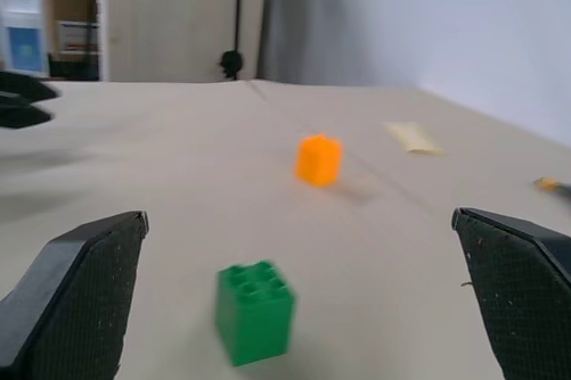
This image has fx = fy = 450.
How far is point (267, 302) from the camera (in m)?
0.218
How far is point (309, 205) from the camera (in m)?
0.402
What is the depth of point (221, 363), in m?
0.230
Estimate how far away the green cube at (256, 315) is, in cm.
23.7
